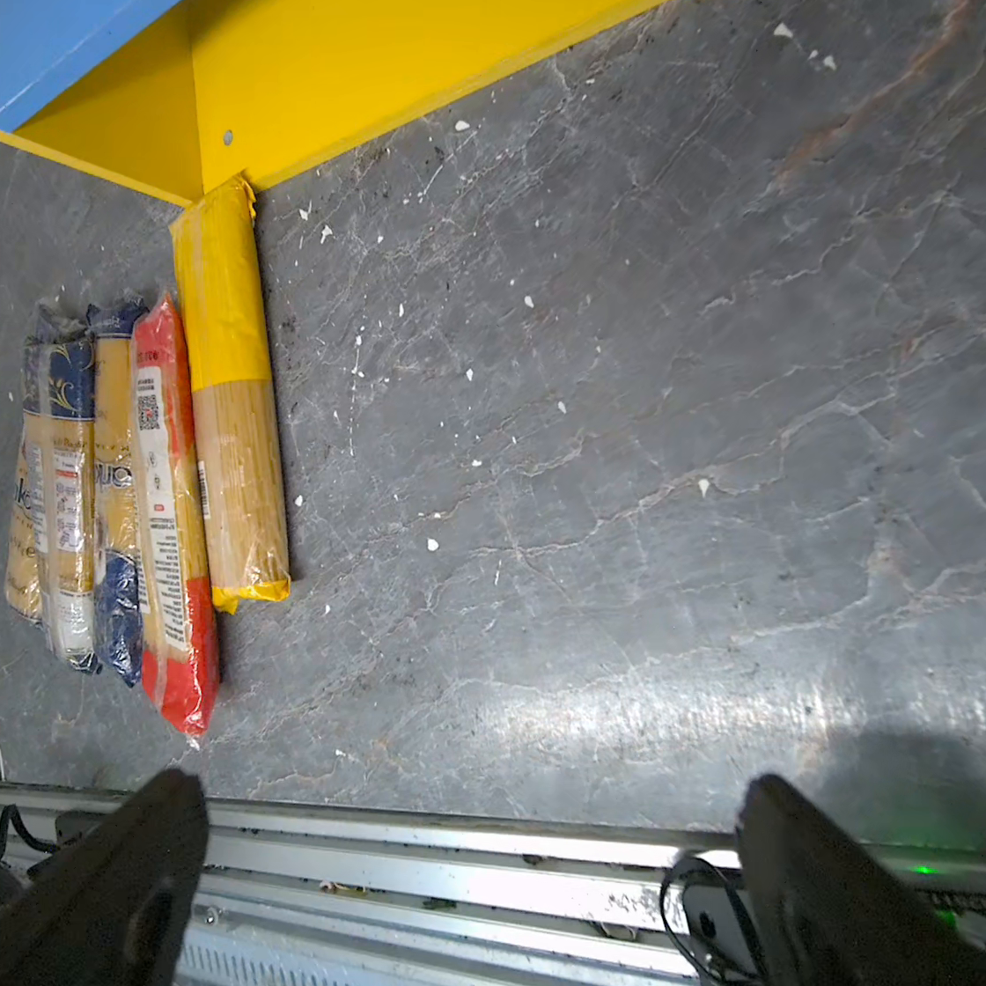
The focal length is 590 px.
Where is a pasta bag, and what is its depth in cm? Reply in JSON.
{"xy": [217, 271], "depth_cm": 39.8}
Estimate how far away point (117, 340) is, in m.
0.463
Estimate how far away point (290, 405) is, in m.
0.412
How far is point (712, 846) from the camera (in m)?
0.281
